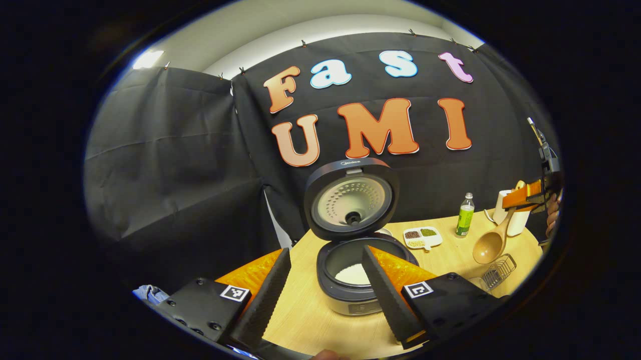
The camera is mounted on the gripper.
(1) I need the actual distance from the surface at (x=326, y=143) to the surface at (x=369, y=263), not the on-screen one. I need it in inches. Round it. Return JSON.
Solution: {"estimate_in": 28}
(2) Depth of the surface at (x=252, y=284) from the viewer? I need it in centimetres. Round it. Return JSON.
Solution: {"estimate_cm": 8}
